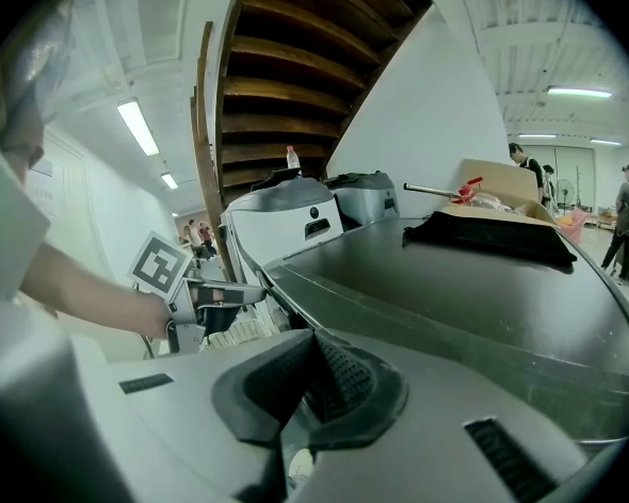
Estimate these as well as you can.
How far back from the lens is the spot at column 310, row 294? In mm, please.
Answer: 213
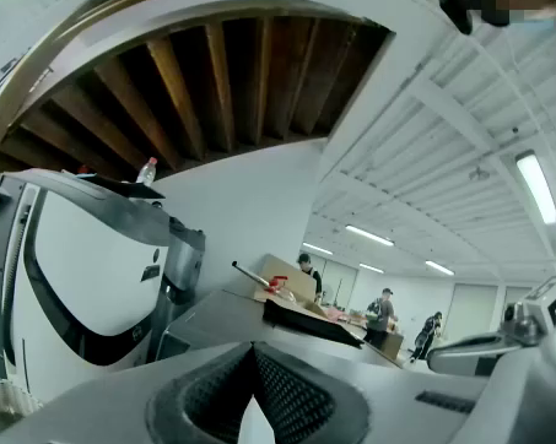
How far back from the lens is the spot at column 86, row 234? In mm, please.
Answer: 308
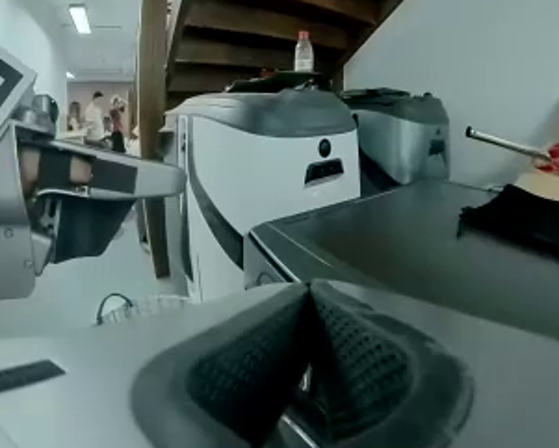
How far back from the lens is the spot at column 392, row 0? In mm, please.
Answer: 1254
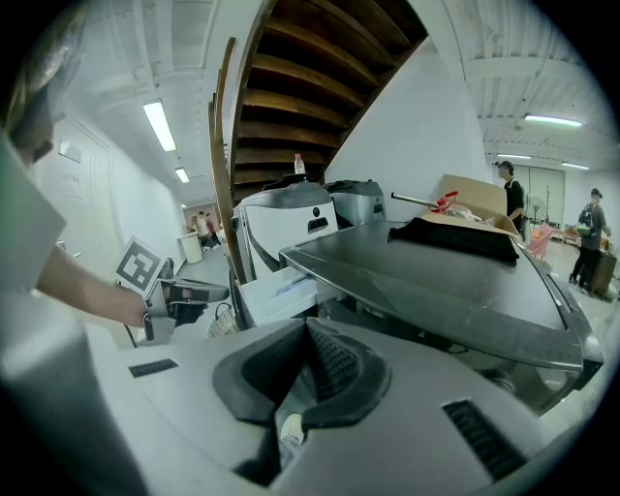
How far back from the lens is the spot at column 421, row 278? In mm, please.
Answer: 193
